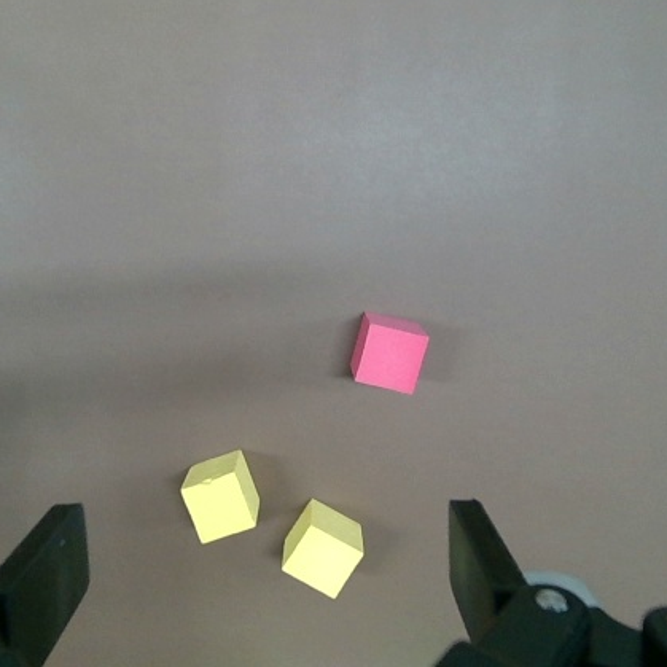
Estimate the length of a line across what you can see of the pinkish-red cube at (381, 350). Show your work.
Actual size ≈ 6.6 cm
Edges: (355, 344), (422, 361)
Size in pixels = √((422 − 355)² + (361 − 344)²) = 69 px
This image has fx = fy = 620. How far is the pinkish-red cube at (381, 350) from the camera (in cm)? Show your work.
Distance from the camera = focal length × actual size / size in pixels = 620 × 6.6 / 69 = 59.3 cm
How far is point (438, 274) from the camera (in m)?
0.641
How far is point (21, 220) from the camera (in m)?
0.637
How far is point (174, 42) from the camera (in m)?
0.610
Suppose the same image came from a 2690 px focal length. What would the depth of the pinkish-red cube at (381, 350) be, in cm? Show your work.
Distance from the camera = focal length × actual size / size in pixels = 2690 × 6.6 / 69 = 257.3 cm
